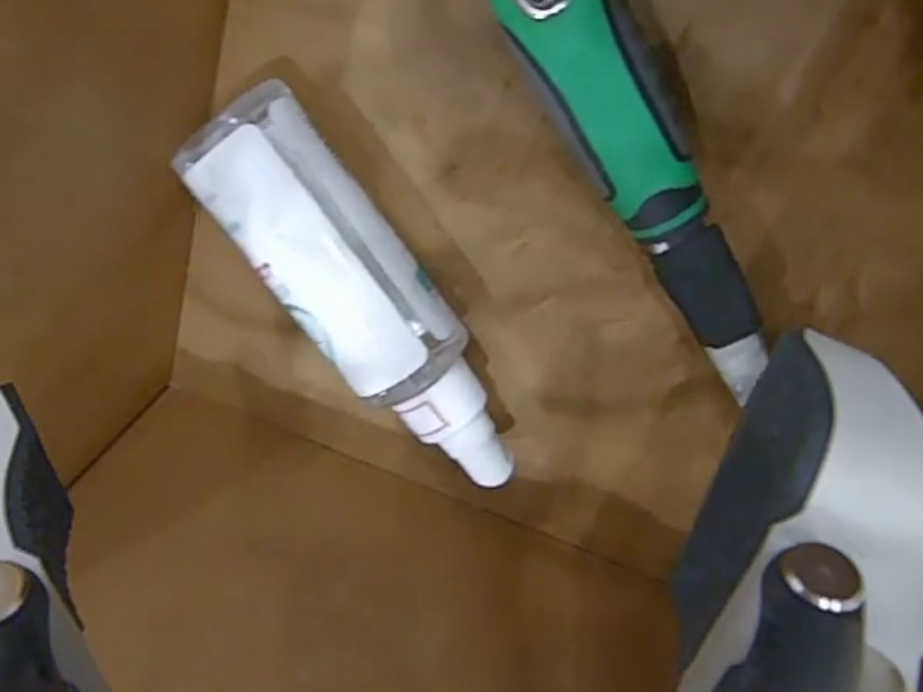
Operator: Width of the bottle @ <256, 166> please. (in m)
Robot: 0.040 metres
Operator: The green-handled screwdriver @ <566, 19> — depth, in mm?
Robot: 188 millimetres
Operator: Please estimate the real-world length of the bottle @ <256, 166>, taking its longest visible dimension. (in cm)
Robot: 15.2 centimetres
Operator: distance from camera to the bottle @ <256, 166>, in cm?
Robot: 21.4 centimetres
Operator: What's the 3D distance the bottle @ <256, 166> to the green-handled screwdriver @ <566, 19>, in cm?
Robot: 9.4 centimetres
